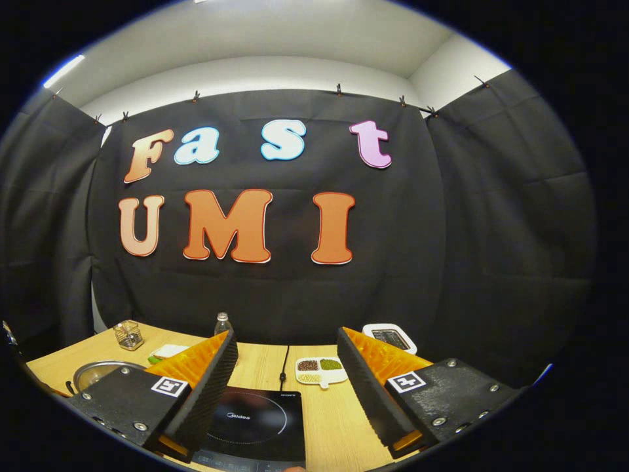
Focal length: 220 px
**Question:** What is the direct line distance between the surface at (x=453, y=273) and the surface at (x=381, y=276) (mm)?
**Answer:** approx. 344 millimeters

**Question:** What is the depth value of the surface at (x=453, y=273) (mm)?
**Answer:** approx. 775 millimeters

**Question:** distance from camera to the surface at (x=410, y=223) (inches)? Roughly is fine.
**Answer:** approx. 32 inches

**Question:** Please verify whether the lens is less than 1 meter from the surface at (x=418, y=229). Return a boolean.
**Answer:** true

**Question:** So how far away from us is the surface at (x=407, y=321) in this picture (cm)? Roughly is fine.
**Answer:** approx. 79 centimeters

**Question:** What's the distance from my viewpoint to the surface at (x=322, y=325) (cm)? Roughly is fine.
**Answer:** approx. 76 centimeters

